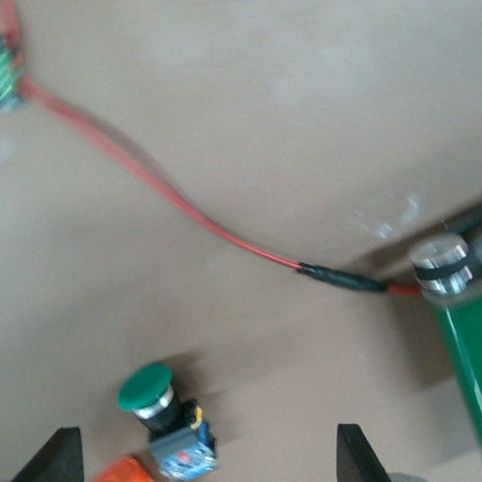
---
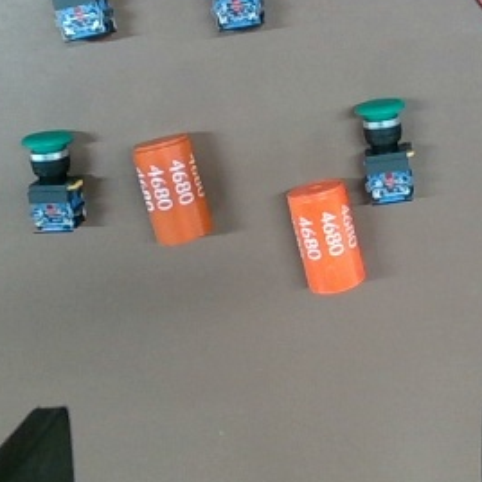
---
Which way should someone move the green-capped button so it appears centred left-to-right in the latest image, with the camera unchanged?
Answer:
left
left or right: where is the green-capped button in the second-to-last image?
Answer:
left
